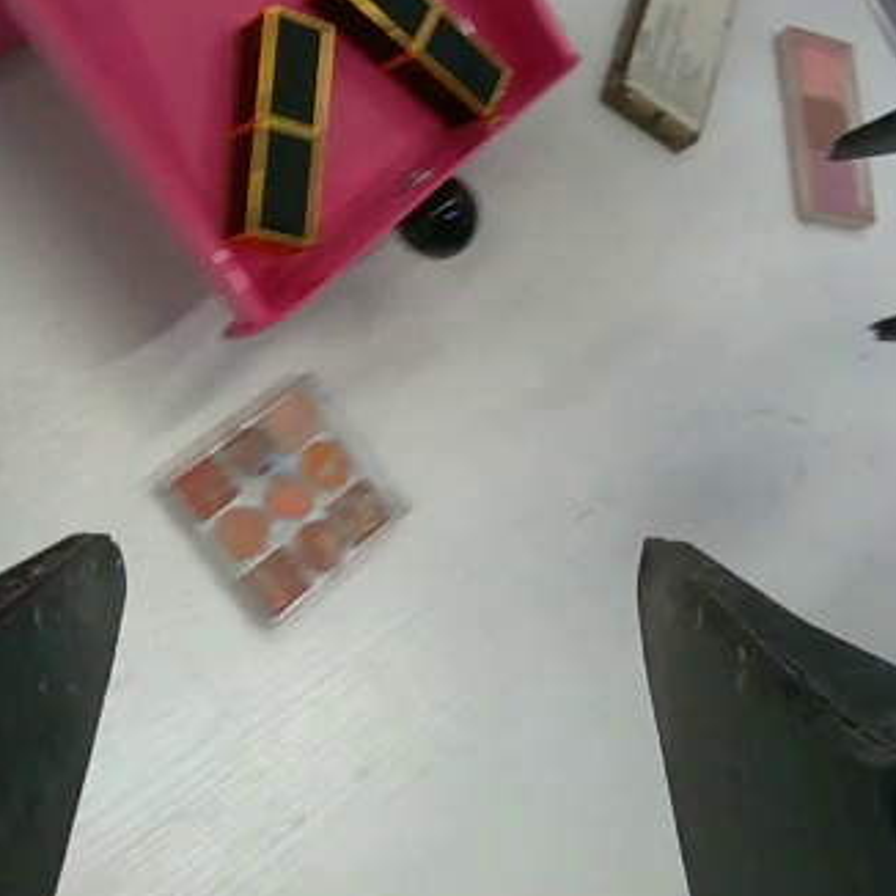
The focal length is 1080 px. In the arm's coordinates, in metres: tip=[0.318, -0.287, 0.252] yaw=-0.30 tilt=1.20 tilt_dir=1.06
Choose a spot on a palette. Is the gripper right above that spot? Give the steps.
Palette: pixel (278, 498)
Going straight down, the gripper lands at: (63, 659)
Offset right in the image ≈ 0.069 m
Offset up in the image ≈ 0.059 m
Image right, in the arm's axes = (cos(yaw), sin(yaw)) = (cos(-0.30), sin(-0.30)) = (0.955, -0.296)
Image up, in the arm's axes = (-sin(yaw), cos(yaw)) = (0.296, 0.955)
Move = offset right · image right + offset up · image up = 0.069 · (0.955, -0.296) + 0.059 · (0.296, 0.955) = (0.083, 0.036) m
Goal = tip + move = (0.318, -0.287) + (0.083, 0.036) = (0.401, -0.251) m
Length of the move = √(0.083² + 0.036²) = 0.090 m
Lined up (within 0.02 m)? 0.090 ≥ 0.02, so no
